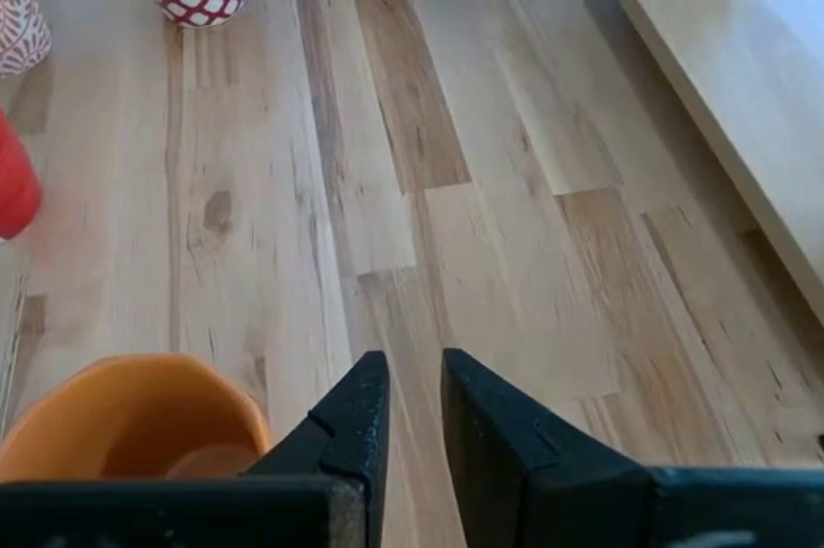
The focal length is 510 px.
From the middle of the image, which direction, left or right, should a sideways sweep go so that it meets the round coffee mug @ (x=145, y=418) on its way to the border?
Left

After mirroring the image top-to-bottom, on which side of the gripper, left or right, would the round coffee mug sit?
Left

